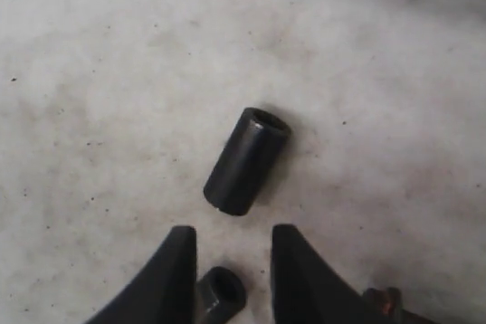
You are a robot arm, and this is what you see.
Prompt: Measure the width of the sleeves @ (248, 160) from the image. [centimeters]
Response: 1.7 centimeters

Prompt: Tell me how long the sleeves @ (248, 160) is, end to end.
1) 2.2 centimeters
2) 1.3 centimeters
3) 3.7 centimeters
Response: 3

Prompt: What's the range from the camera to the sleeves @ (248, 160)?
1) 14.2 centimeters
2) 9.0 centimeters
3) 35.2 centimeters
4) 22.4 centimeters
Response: 1

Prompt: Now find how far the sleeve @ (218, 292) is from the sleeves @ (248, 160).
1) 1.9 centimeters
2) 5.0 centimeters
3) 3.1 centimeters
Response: 2

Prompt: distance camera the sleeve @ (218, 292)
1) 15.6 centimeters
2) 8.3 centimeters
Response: 1

